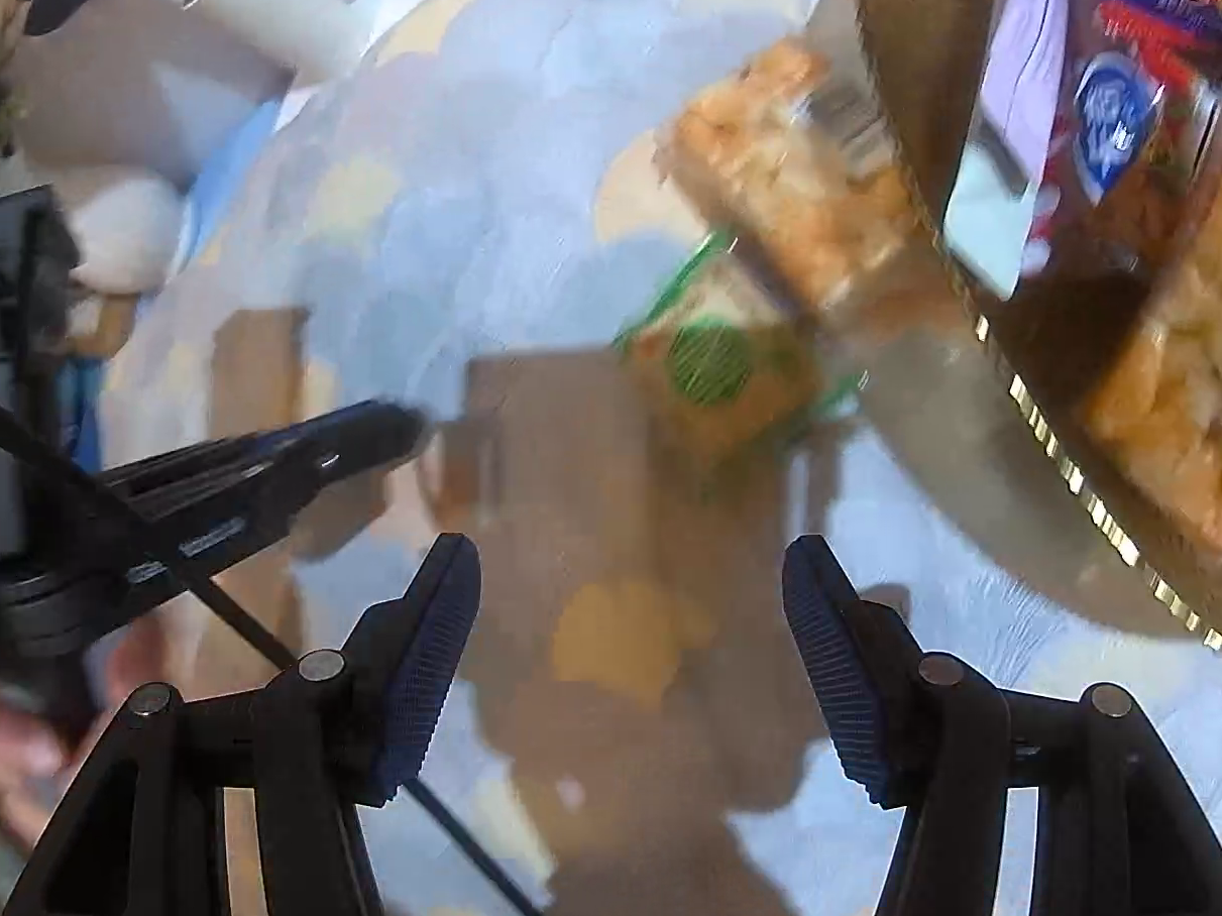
If the robot picked up the green-edged labelled packet at pixel (732,374), would it need to carry it left or right to reach the brown basket at pixel (1040,497)?
=> Right.
Is the green-edged labelled packet at pixel (732,374) under 3.9 inches wide?
=> Yes.
